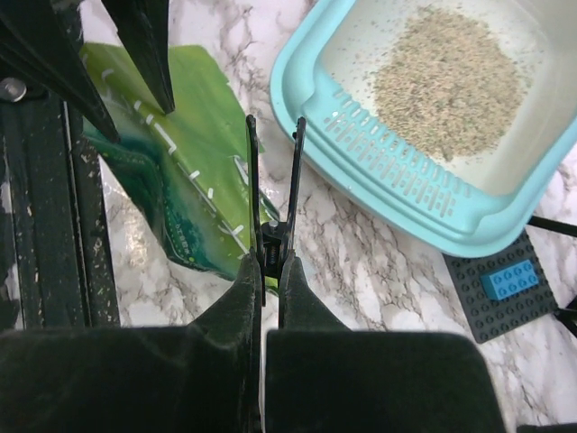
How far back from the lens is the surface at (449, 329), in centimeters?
45.1 cm.

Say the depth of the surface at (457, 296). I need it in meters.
0.460 m.

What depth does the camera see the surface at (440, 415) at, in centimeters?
2.9 cm.

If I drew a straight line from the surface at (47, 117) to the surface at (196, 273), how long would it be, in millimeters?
260 mm.

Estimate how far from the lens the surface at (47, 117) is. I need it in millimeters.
421 mm.

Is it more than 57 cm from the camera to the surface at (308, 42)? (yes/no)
No.

